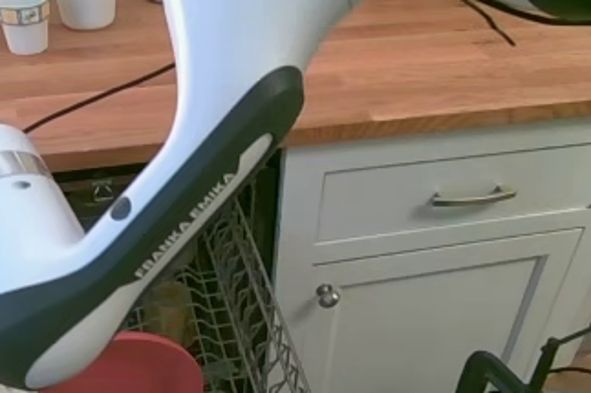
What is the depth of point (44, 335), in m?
0.40
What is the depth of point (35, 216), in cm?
43.3
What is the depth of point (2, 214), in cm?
42.7
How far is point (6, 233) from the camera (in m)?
0.42
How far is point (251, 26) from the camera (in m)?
0.37
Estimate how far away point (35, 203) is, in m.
0.44
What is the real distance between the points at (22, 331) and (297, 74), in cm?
21.4
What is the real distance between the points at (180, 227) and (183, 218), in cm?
0.7
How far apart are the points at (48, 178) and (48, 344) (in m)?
0.12
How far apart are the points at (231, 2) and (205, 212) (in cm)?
11.7
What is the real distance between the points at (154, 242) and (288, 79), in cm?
11.8
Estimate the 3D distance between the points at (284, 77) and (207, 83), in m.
0.04
